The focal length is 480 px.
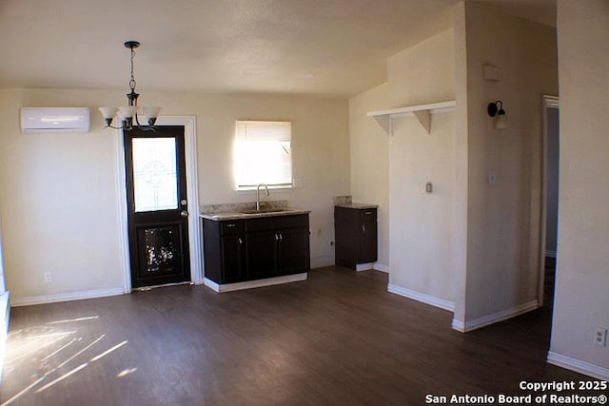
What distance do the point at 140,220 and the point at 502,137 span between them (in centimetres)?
405

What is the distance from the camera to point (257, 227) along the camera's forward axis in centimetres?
568

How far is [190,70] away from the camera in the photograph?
4.84m

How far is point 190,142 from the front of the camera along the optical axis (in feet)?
19.1

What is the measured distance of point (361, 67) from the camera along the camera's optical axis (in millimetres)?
5273

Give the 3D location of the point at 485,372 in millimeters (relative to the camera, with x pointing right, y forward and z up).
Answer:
(1217, 3209, -1137)

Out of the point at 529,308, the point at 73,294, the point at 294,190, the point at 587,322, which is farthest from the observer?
the point at 294,190

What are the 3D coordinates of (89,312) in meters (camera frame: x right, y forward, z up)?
(-2.20, 4.91, -1.12)

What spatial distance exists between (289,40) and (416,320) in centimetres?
272

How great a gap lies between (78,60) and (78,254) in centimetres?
222

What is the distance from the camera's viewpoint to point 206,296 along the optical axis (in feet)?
17.7

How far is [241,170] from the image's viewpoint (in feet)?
20.2

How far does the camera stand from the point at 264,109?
629 centimetres

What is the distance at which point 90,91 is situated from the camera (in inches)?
209

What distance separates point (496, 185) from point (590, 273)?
115cm

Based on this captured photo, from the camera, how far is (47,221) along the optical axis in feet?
17.1

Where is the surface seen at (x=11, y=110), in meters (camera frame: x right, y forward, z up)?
(-3.08, 5.03, 0.97)

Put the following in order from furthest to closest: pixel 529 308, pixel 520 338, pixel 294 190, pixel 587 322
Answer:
pixel 294 190 > pixel 529 308 > pixel 520 338 > pixel 587 322

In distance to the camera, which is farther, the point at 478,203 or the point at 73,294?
the point at 73,294

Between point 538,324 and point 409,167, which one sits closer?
point 538,324

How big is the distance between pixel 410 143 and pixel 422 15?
4.49ft

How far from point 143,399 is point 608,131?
3.37m
